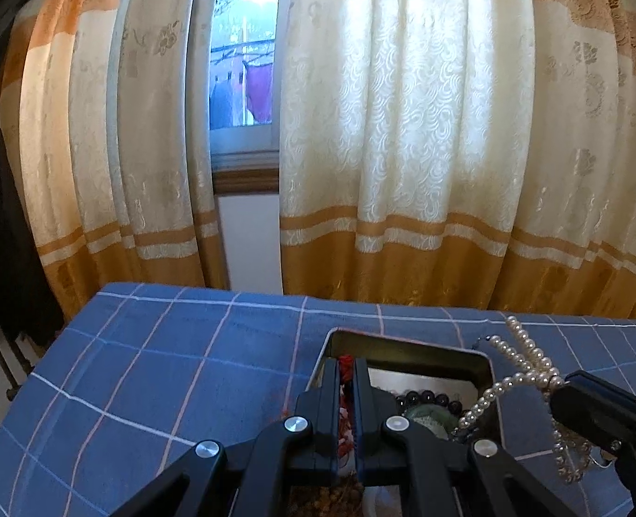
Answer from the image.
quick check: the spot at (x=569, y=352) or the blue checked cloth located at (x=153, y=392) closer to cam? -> blue checked cloth located at (x=153, y=392)
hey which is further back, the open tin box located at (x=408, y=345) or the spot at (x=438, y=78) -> spot at (x=438, y=78)
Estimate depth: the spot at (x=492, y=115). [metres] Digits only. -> 0.525
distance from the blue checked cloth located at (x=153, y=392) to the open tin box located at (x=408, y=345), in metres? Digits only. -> 0.244
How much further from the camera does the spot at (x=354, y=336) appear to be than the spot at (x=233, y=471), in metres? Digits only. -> 0.191
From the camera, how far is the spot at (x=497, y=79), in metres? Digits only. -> 0.471
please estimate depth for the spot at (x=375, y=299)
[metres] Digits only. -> 0.680
